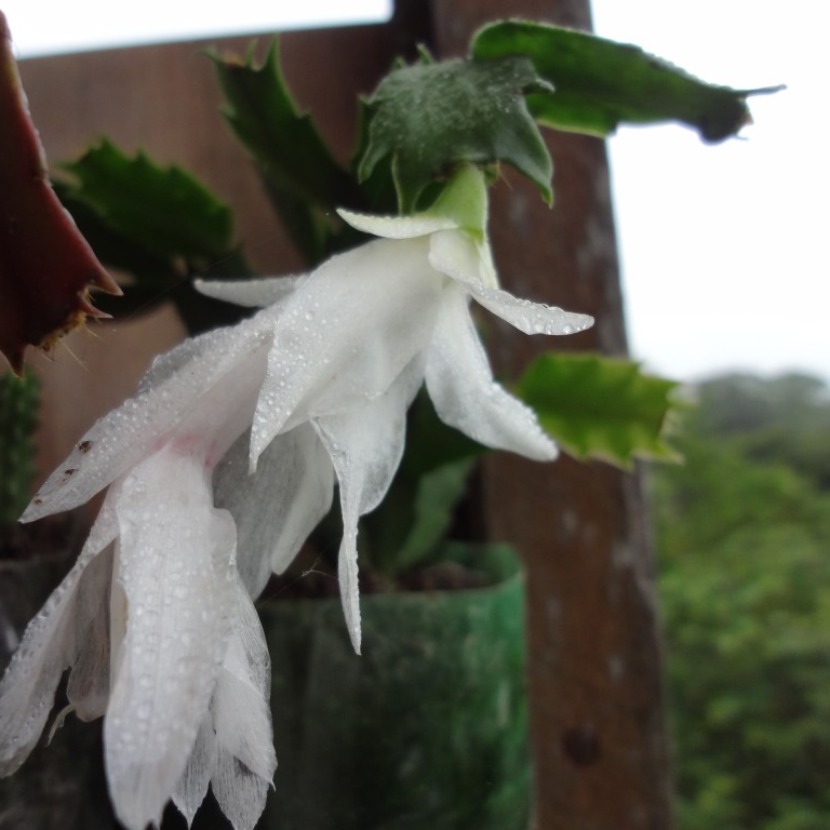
Q1. Hey, which is nearer the camera, the surface at (592,79) or the surface at (387,300)?
Options: the surface at (387,300) | the surface at (592,79)
A1. the surface at (387,300)

Q2. Looking at this photo, what's the depth of the curled white petal near (365,471)?
Options: 51 millimeters | 24 millimeters | 112 millimeters | 242 millimeters
A2. 112 millimeters

Q3. Please report the distance between the lens and the surface at (571,106).
Options: 77 millimeters | 40 millimeters | 150 millimeters
A3. 150 millimeters

Q4. Estimate the camera's range to the surface at (85,593).
Options: 109 millimeters | 212 millimeters
A4. 109 millimeters

